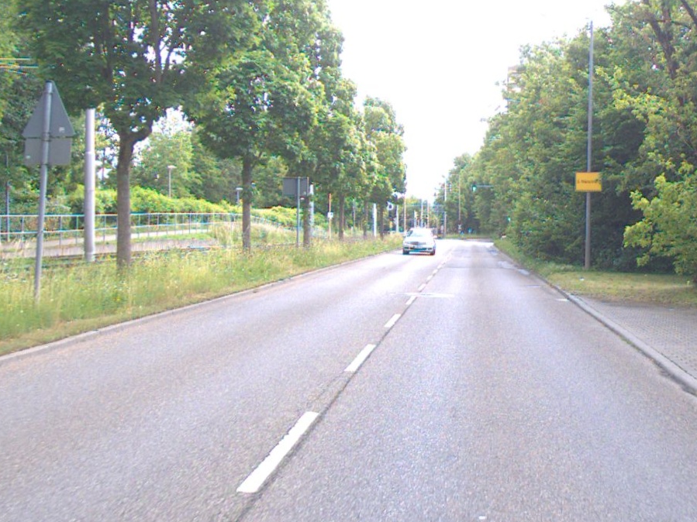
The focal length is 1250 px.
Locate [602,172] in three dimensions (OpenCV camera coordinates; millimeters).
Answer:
(8349, -2781, 40612)

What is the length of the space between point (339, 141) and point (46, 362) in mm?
34859

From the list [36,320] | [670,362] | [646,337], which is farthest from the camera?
[646,337]

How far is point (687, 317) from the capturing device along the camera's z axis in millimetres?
21728

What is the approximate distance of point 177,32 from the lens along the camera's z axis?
25.5 m

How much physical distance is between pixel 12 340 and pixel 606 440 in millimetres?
8355

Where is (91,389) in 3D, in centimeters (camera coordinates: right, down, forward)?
(-231, 111, 1184)

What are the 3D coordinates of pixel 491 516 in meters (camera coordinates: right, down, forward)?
(0.77, 1.32, 6.76)

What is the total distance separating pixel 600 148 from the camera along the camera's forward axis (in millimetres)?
42310

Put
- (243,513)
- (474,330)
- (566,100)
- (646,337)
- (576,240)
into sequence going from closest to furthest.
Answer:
(243,513)
(646,337)
(474,330)
(576,240)
(566,100)

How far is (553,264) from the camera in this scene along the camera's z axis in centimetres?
4085

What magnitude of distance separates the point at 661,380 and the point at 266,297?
14.9 meters

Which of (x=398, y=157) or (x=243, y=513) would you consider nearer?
(x=243, y=513)

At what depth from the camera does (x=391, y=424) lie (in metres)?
9.96

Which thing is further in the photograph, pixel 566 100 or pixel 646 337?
pixel 566 100

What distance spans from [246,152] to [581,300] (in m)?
12.7

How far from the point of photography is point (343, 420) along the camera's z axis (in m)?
10.2

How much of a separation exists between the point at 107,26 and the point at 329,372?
12295 mm

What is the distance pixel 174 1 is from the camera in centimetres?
2177

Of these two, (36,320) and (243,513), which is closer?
(243,513)

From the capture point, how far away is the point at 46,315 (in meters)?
16.9

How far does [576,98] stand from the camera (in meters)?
43.1

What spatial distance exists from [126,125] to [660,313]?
10142 millimetres
